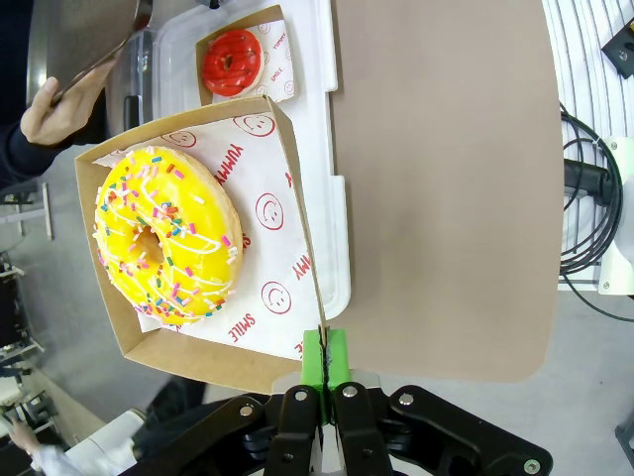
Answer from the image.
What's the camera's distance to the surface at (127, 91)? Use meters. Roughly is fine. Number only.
0.3
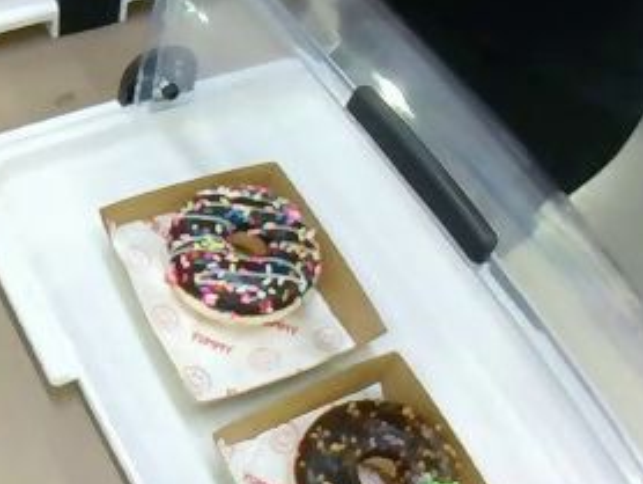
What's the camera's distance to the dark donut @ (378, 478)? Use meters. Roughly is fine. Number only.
0.4
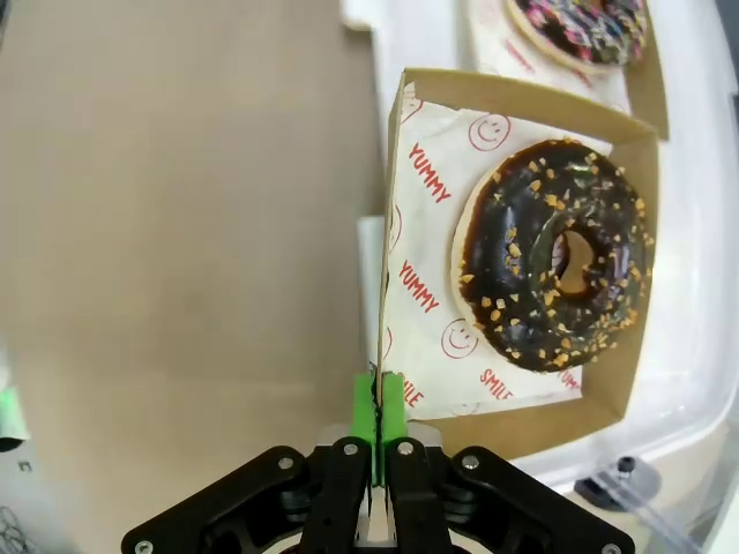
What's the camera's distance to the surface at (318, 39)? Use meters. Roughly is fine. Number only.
0.2
